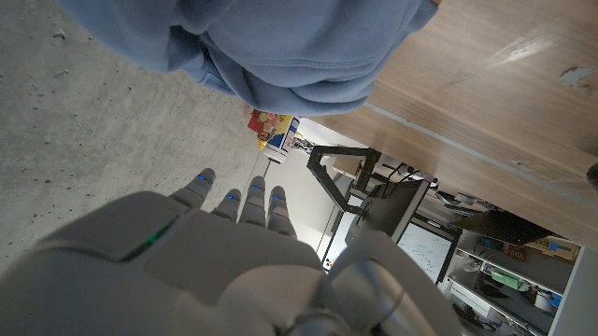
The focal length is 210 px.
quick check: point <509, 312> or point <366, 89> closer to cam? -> For point <509, 312> versus point <366, 89>, closer to the camera is point <366, 89>.
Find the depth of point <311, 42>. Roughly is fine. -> In camera coordinates, point <311, 42> has a depth of 150 millimetres.
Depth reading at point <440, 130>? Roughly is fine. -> The photo places point <440, 130> at a depth of 363 millimetres.
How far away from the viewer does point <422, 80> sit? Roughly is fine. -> Relative to the camera, point <422, 80> sits at a depth of 268 millimetres.
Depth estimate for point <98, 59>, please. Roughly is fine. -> The distance between the lens and point <98, 59> is 279 millimetres.
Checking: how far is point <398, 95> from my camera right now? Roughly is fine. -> Point <398, 95> appears at a camera distance of 320 millimetres.
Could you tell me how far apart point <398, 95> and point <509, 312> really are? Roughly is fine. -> In the real scene, point <398, 95> and point <509, 312> are separated by 2130 millimetres, point to point.
